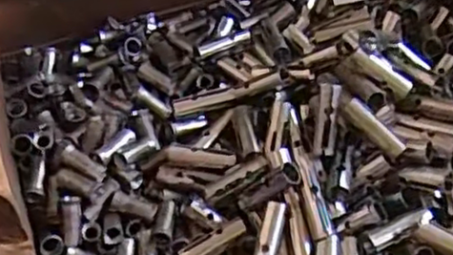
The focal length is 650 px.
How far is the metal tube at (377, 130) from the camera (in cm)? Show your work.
Endpoints: (341, 98), (400, 156)
Real size ≈ 4.3 cm
Size in the image = sqrt((400 - 341)^2 + (156 - 98)^2) = 83 px
Depth = focal length * real size / size in the image = 650 * 4.3 / 83 = 33.7 cm
